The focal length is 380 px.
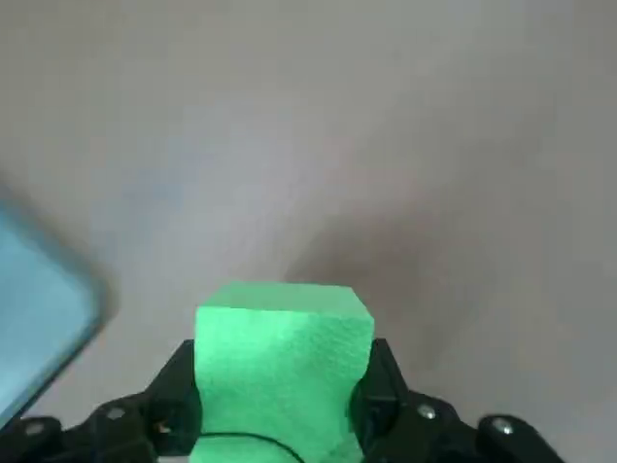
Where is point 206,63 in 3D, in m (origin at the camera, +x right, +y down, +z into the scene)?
(-0.082, -0.134, 0.301)

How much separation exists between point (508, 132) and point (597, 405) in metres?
0.254

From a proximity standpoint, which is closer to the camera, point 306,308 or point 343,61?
point 306,308

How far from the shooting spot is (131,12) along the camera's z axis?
297 mm

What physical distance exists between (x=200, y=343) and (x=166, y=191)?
0.217 meters

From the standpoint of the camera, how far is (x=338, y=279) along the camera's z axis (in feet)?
1.037

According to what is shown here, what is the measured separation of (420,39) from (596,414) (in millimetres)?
360

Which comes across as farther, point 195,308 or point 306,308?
point 195,308

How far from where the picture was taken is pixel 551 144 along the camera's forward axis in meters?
0.310

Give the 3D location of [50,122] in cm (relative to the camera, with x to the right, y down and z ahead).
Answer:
(-20.9, -8.8, 30.3)

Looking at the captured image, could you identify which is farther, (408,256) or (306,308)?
(408,256)

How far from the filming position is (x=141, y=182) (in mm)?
308

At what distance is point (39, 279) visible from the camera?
0.314 metres

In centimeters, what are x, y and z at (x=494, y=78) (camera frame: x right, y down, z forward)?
(15.2, -12.5, 30.5)

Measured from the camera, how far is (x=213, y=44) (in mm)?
300

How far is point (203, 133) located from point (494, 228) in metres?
0.254

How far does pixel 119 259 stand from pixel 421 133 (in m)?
0.270

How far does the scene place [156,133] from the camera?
0.305 meters

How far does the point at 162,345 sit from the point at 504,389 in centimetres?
30.1

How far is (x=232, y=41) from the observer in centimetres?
30.0

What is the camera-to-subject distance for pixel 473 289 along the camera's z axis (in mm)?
319
